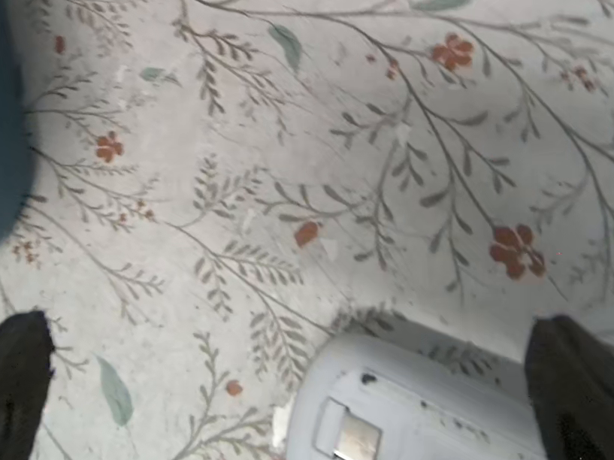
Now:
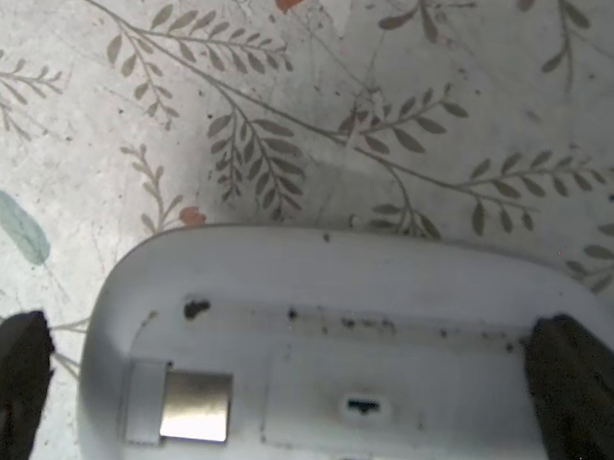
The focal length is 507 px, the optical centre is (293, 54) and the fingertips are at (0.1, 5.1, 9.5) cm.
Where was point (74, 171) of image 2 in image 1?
[160, 350]
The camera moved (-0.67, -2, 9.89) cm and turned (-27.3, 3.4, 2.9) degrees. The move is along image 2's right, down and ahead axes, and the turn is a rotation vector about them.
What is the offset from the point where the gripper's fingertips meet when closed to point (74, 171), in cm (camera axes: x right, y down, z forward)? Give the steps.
Match in image 1: (160, 350)
Lens distortion: small, but non-square pixels can throw off triangulation
Depth by eye: about 13.3 cm
Right of the camera: about -5.7 cm
Down from the camera: about 2.9 cm
Offset = (right, down, depth) - fingertips = (-5.7, 2.9, 13.3) - (0.1, 5.1, 9.5) = (-5.8, -2.2, 3.8) cm
Between the fingers? no
